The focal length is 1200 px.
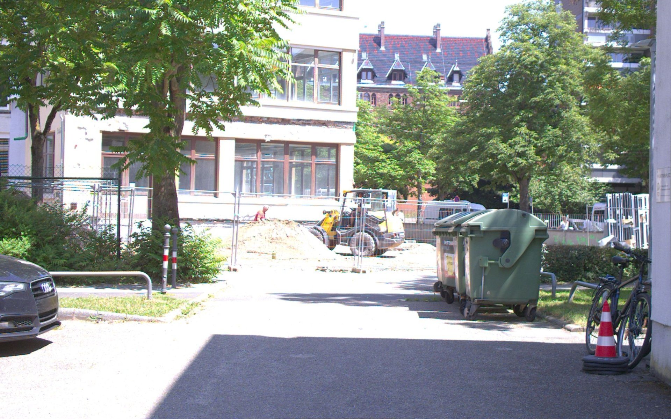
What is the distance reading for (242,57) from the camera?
761 inches

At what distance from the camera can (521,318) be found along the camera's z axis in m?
16.5

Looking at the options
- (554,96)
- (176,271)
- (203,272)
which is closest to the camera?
(176,271)

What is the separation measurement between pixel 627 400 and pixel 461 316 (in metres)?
7.17

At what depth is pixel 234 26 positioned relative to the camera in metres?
19.4

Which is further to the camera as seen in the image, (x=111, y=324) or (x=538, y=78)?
(x=538, y=78)

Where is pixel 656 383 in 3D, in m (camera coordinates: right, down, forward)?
(2.72, 1.49, 10.07)

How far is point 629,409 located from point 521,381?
1.42 metres

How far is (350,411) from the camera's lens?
28.3 ft

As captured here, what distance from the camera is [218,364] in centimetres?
1082

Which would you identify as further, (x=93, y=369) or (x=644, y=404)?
(x=93, y=369)

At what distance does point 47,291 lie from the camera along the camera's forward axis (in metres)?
11.2

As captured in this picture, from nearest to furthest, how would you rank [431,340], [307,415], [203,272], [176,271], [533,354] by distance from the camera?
[307,415] < [533,354] < [431,340] < [176,271] < [203,272]

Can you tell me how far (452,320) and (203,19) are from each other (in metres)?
7.38

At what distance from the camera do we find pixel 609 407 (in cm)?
895

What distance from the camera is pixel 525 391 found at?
377 inches

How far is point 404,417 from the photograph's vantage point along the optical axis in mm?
8429

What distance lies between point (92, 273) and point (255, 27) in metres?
5.29

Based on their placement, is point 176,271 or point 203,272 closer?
point 176,271

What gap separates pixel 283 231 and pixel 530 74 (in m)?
27.7

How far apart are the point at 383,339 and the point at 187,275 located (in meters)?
9.30

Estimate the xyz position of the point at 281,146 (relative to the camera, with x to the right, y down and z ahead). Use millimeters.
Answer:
(-2406, -2751, 56192)

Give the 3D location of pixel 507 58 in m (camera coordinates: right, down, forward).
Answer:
(8.87, -7.42, 60.98)
